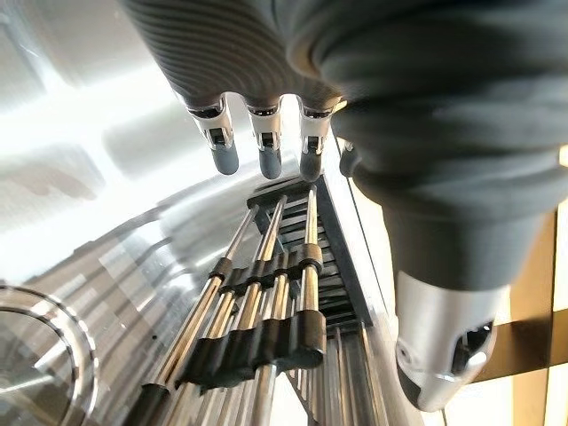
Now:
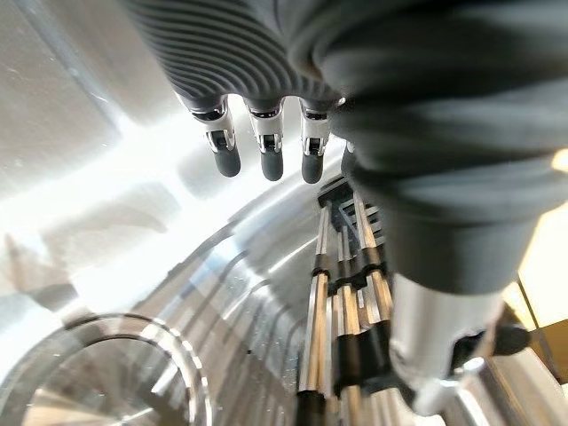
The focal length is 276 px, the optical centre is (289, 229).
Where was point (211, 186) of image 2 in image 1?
[145, 166]
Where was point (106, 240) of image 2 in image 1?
[7, 205]
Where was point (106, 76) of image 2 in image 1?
[41, 29]
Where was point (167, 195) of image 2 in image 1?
[90, 167]
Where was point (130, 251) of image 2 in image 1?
[33, 221]
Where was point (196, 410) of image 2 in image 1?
[81, 389]
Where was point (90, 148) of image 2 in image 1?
[7, 103]
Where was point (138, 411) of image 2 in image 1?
[13, 385]
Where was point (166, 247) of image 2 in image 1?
[78, 222]
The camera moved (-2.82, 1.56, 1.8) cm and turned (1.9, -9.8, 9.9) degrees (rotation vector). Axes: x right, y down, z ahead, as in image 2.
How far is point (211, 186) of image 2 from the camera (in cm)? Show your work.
Same point in image 1: (145, 166)
Lens distortion: small
Without the rotation = (145, 166) rotated by (-1.9, 9.8, -9.9) degrees = (194, 199)
Parallax in x = 194 - 211 = -17 px
Pixels from centre = 194 - 289 = -95 px
Depth = (focal length * move right - pixels from centre * move ahead) / parallax = (276 * (-2.82) - (-95) * 1.8) / (-17) = (-778.32 - (-171)) / (-17) = -607.32 / (-17) = 35.7 cm
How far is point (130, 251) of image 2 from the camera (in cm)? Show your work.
Same point in image 1: (33, 221)
Lens distortion: small
Without the rotation = (33, 221) rotated by (-1.9, 9.8, -9.9) degrees = (112, 266)
Parallax in x = 112 - 130 = -18 px
Pixels from centre = 112 - 289 = -177 px
Depth = (focal length * move right - pixels from centre * move ahead) / parallax = (276 * (-2.82) - (-177) * 1.8) / (-18) = (-778.32 - (-318.6)) / (-18) = -459.72 / (-18) = 25.5 cm
